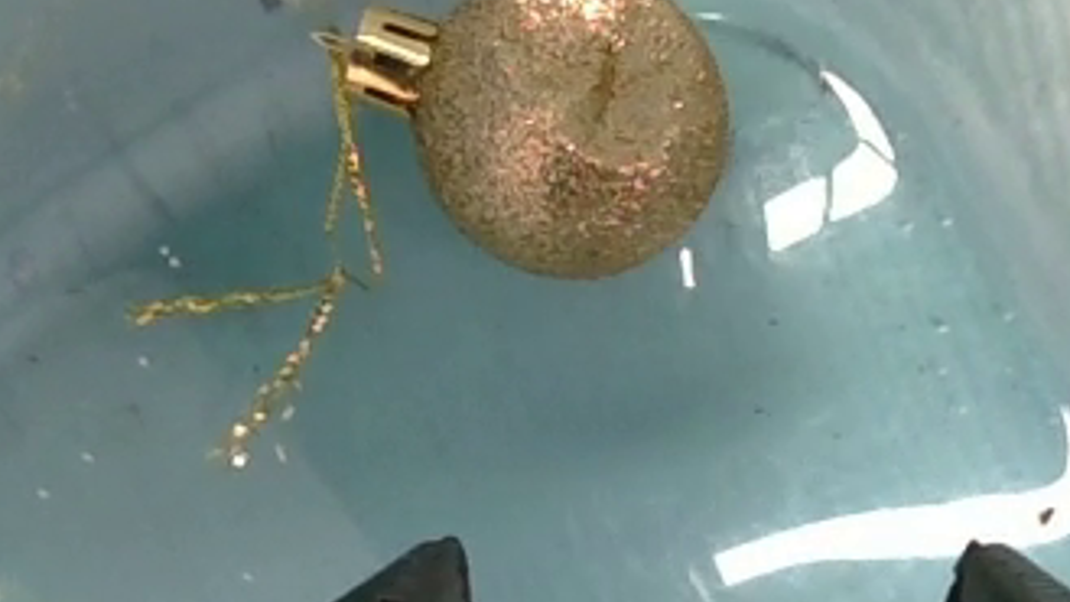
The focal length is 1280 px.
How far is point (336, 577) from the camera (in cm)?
18.9
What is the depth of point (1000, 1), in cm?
17.6
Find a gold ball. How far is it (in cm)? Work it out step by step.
Location: (574, 109)
Edges: (414, 122), (726, 122)
Size in pixels = 726 - 414 = 312 px
Actual size ≈ 3.8 cm
Depth = focal length * actual size / size in pixels = 1280 * 3.8 / 312 = 15.6 cm
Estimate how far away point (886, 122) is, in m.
0.18
